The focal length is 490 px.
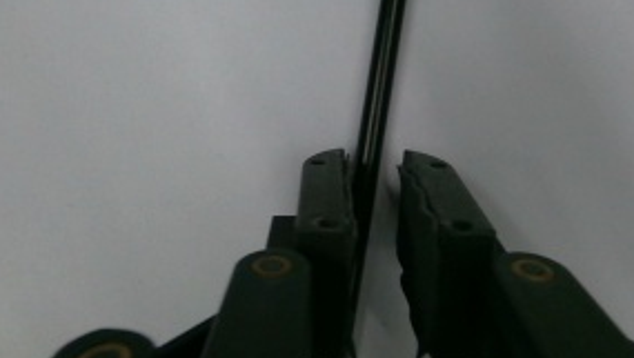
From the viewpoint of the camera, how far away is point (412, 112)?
114 mm

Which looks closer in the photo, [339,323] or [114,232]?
[339,323]

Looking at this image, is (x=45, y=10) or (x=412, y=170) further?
(x=45, y=10)

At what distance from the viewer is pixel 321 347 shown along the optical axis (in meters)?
0.071

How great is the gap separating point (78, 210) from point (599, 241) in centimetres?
12.5

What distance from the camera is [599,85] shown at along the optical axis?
0.112 meters

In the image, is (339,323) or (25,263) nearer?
(339,323)

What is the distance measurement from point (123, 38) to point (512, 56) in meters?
0.094

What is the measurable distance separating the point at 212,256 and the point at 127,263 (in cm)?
2.1

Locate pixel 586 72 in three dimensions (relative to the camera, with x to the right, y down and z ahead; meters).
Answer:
(0.064, -0.025, 0.112)

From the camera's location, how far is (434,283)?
0.069 meters

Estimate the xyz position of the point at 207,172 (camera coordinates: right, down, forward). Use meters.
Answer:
(-0.026, -0.002, 0.117)

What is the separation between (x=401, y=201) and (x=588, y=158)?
0.174ft

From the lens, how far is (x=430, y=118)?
4.50 inches

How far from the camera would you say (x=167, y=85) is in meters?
0.117

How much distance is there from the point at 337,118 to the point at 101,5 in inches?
2.54

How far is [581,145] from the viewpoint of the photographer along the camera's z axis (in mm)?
113

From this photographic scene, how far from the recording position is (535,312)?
56 mm

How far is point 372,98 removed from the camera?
11.4 cm

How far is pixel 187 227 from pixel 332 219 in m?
0.055

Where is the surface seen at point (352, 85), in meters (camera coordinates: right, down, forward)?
(0.009, -0.022, 0.115)
